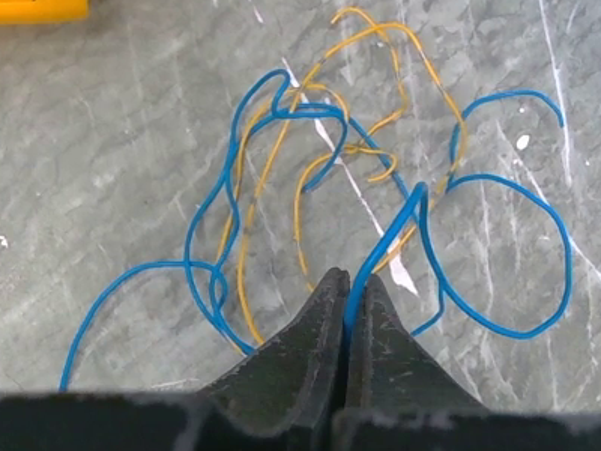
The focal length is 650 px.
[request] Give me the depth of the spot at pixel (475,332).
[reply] Roughly 28.7 cm.
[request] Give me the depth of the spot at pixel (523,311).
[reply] Roughly 29.3 cm.
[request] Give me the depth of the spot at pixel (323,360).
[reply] Roughly 9.3 cm.
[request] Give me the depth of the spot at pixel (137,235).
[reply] Roughly 25.5 cm.
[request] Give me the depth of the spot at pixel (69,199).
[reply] Roughly 25.0 cm.
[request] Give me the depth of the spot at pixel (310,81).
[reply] Roughly 27.4 cm.
